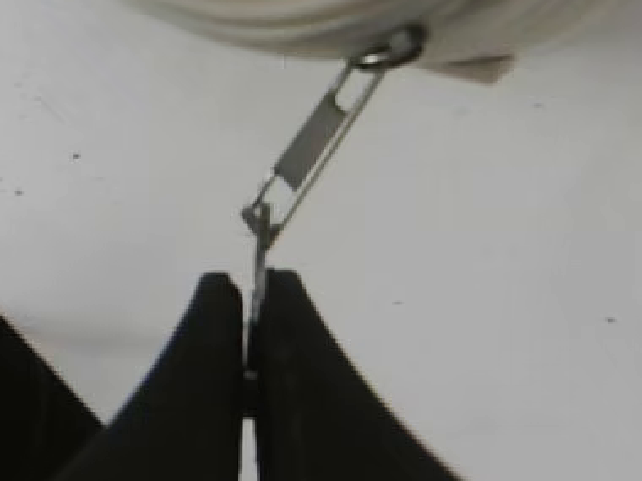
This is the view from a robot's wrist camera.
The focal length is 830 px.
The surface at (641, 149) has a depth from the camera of 21.8 cm.
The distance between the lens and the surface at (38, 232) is 26.9 cm.
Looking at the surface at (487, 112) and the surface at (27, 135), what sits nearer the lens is the surface at (487, 112).
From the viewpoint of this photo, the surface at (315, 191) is 24.2 cm away.
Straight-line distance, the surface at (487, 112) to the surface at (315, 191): 5.3 cm.
